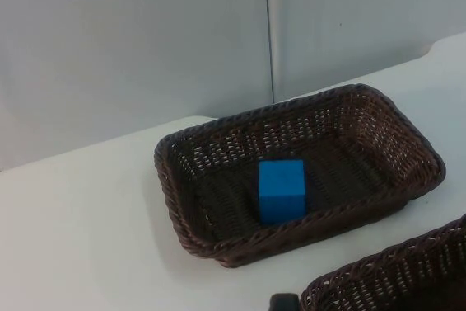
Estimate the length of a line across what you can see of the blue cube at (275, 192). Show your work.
True span ≈ 5.0 cm
Opposite edges: (258, 192), (305, 192)
Apparent span = 305 − 258 = 47 px
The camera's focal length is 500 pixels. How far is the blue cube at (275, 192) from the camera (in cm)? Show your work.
Distance from the camera = focal length × true span ÷ apparent span = 500 × 5.0 ÷ 47 = 53.2 cm
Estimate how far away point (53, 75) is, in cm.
61.4
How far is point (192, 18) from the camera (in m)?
0.638
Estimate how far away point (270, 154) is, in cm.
64.1
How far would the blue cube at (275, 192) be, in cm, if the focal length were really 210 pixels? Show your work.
Distance from the camera = focal length × true span ÷ apparent span = 210 × 5.0 ÷ 47 = 22.3 cm
